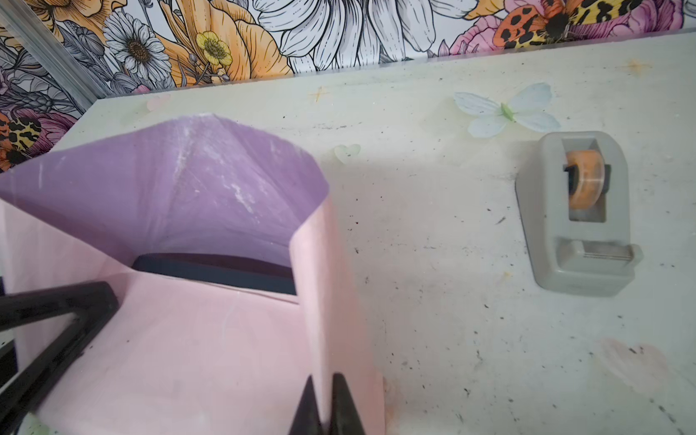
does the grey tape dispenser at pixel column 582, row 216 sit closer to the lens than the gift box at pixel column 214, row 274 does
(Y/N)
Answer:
N.
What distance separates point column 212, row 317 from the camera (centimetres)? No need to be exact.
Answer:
Maybe 12 cm.
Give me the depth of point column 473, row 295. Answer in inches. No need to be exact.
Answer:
I'd estimate 9 in.
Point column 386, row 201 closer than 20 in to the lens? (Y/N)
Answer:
Y.
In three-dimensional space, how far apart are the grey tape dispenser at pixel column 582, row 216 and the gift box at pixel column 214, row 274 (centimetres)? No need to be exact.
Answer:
26 cm
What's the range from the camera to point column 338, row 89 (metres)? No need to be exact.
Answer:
0.43 m, roughly.
